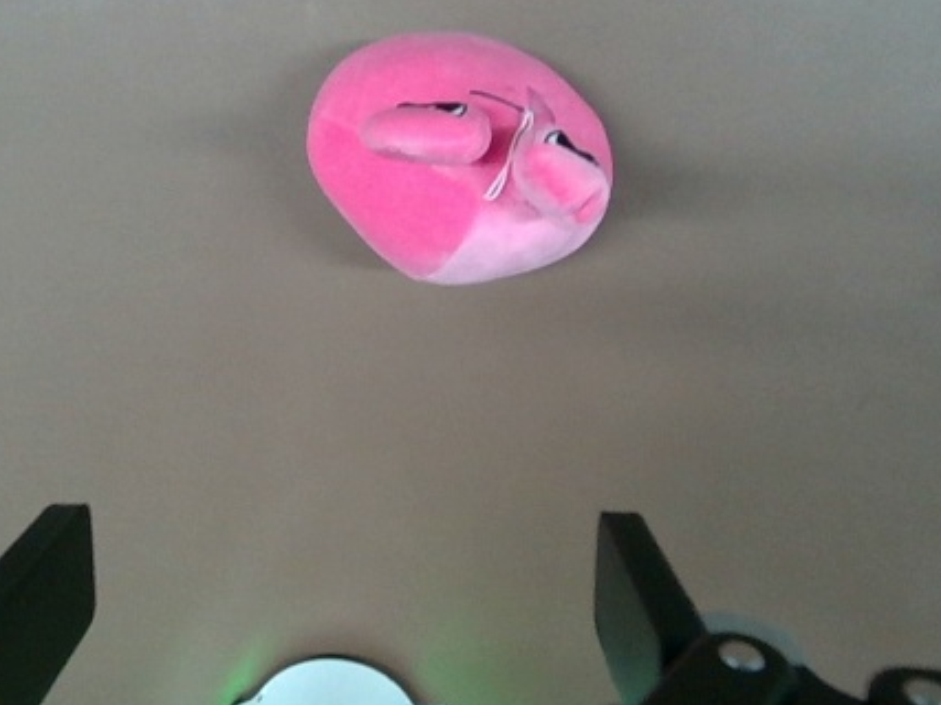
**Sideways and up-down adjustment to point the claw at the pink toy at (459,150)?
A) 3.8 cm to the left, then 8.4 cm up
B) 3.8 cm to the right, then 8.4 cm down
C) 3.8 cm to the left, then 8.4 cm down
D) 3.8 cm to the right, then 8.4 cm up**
D

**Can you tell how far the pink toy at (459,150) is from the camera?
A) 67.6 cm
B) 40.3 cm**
B

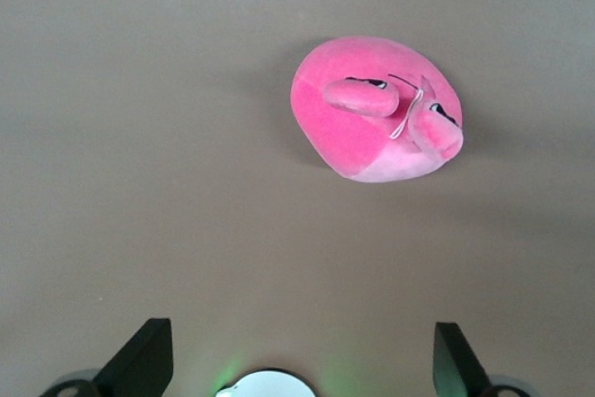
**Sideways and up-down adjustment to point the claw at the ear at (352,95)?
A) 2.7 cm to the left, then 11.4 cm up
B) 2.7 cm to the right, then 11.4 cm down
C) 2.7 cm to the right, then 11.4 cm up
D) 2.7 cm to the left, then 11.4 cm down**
C

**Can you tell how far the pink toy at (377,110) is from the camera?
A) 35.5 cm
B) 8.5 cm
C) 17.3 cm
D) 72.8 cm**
A

